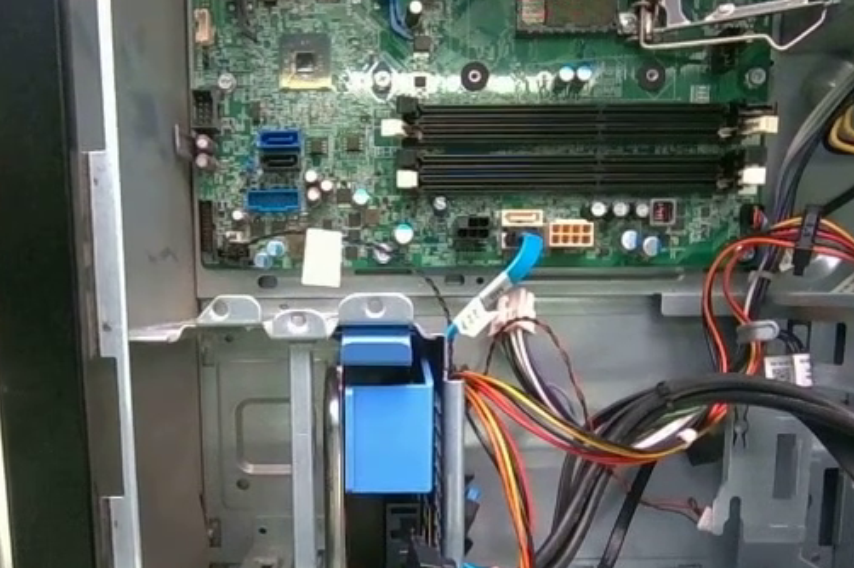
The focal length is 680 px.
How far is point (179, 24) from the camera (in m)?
0.281
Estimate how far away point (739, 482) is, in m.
0.269
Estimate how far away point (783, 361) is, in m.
0.269
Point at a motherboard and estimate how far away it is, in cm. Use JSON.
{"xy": [431, 113], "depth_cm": 28.8}
